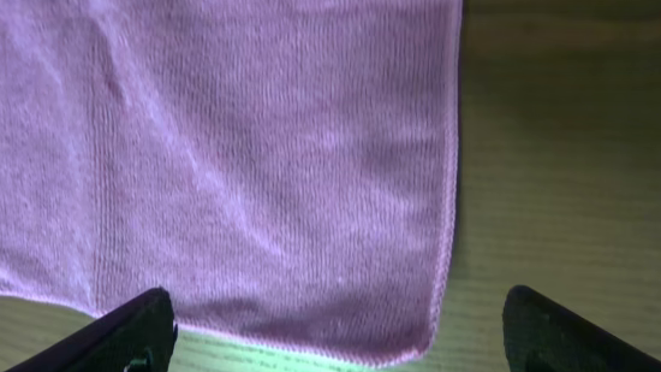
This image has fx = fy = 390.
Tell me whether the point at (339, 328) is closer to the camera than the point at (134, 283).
yes
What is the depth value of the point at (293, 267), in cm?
Somewhere near 17.2 cm.
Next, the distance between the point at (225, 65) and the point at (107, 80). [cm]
Estimated: 6.1 cm.
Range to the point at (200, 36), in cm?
About 16.5 cm from the camera.
